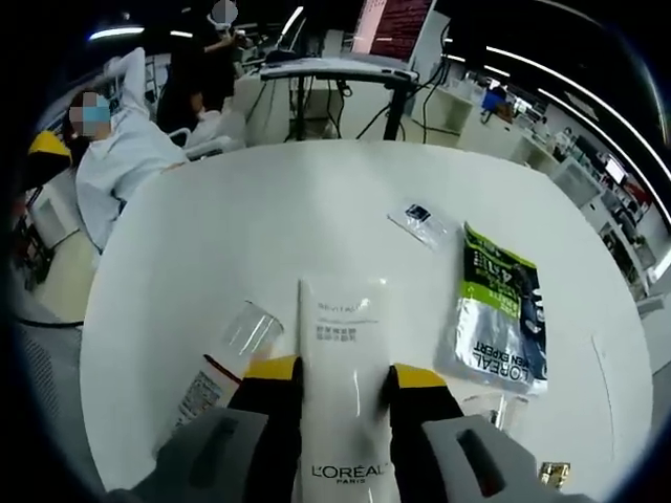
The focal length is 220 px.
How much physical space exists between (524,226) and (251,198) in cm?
37.6

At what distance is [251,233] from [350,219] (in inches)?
3.63

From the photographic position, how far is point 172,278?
0.141m

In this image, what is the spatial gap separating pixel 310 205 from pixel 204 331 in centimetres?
14.8

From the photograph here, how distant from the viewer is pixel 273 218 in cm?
19.5

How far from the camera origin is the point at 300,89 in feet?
3.318

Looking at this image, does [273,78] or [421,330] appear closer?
[421,330]

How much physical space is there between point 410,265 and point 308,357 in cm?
11.1

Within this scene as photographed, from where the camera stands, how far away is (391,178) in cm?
26.4

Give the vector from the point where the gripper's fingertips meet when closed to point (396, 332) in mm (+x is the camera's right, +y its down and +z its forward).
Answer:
(21, -7, 15)

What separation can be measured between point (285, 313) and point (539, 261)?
0.307m

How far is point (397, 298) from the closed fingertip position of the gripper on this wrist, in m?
0.049

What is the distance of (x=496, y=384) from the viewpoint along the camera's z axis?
12.0 centimetres

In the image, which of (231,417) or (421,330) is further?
(421,330)

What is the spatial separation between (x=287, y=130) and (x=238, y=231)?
1524mm

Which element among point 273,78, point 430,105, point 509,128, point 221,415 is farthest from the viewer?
point 430,105

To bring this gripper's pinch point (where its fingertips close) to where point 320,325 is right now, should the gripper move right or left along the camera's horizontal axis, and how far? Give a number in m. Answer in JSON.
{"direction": "left", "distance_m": 0.029}

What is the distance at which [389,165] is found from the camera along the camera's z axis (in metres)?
0.288

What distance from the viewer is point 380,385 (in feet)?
0.365

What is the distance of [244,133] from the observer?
126.7 cm

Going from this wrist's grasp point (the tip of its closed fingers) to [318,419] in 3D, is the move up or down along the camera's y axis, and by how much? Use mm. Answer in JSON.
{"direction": "down", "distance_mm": 30}

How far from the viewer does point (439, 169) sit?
0.312 meters

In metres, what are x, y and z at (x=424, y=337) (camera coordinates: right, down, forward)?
(0.052, 0.053, 0.142)

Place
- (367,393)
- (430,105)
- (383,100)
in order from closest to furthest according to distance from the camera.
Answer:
(367,393) → (383,100) → (430,105)

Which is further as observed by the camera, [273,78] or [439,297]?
[273,78]

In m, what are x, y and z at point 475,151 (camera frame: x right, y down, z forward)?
(1.507, -1.317, 2.102)

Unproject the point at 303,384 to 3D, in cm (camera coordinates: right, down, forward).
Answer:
(-2.5, 6.6, 10.5)
